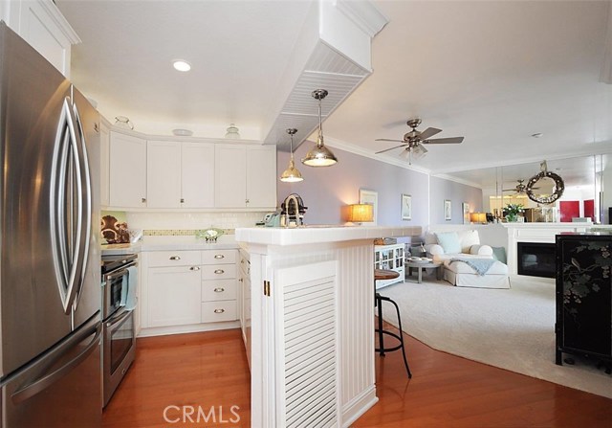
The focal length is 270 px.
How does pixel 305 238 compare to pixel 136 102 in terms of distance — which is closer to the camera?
pixel 305 238

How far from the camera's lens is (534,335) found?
285 centimetres

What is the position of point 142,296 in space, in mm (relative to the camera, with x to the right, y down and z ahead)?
(-1758, 887, 2930)

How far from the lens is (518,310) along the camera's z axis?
3.64 m

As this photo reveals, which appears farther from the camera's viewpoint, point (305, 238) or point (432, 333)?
point (432, 333)

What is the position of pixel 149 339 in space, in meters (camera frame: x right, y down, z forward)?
(-1.69, 1.35, 2.94)

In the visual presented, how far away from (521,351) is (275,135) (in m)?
3.34

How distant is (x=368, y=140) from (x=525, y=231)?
4.21 m

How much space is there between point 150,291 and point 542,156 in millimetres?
7130

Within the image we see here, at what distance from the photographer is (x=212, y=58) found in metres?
2.24

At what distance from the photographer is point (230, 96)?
2.91 meters

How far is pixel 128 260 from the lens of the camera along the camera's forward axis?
7.22 ft

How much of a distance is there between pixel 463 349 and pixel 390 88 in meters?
2.64

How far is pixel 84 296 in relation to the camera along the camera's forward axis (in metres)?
1.29

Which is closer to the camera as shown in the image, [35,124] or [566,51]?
[35,124]

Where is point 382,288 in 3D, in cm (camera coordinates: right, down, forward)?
(135, 130, 475)

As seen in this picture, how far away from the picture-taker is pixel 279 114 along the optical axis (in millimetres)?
2641

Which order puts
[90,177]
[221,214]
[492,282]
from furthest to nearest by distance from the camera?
1. [492,282]
2. [221,214]
3. [90,177]

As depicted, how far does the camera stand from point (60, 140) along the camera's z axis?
1124mm

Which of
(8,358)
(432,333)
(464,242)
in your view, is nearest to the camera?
(8,358)

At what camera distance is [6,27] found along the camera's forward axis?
2.88 feet

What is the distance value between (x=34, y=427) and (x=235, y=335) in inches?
84.9

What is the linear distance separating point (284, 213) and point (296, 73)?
1247 millimetres
